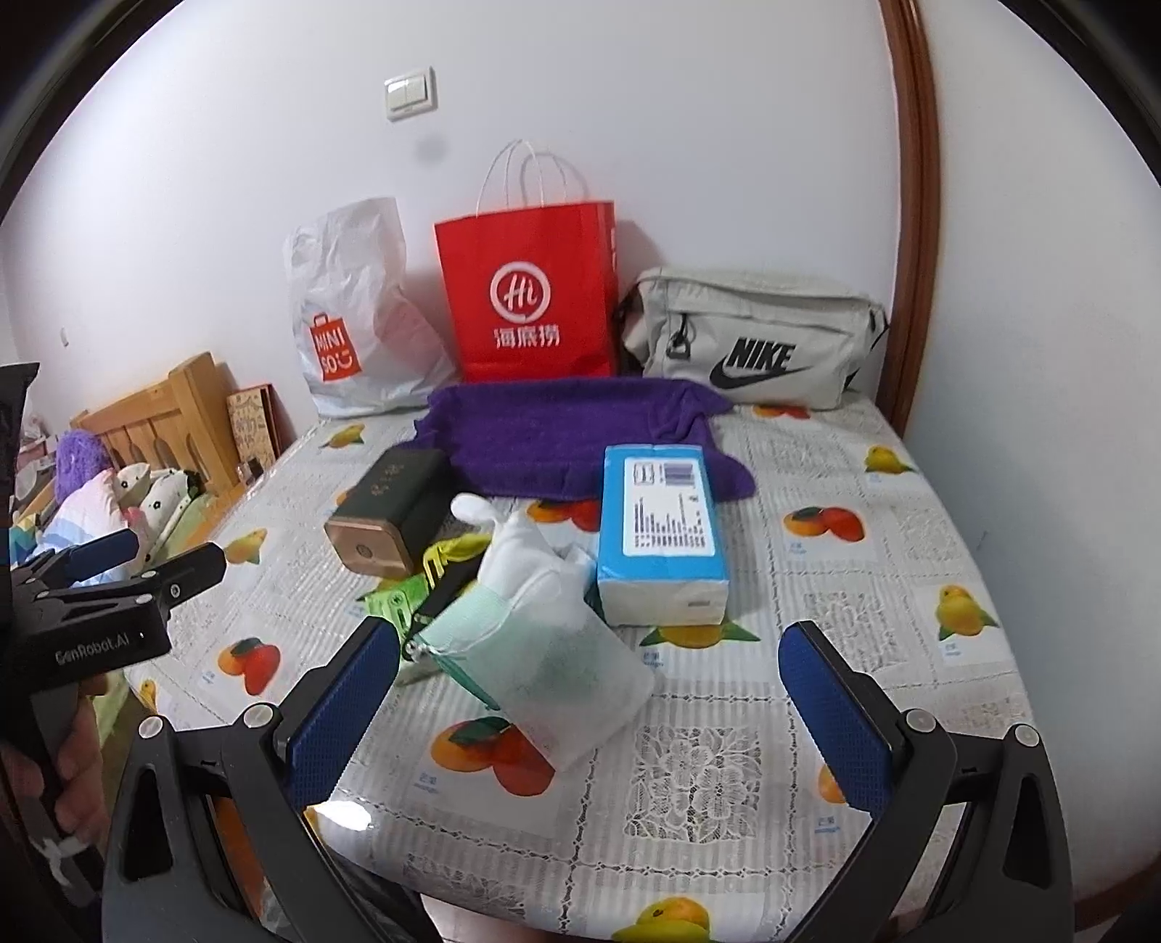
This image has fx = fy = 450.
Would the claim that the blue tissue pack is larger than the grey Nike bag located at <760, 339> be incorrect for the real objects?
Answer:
yes
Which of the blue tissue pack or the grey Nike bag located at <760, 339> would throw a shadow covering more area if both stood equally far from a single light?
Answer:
the grey Nike bag
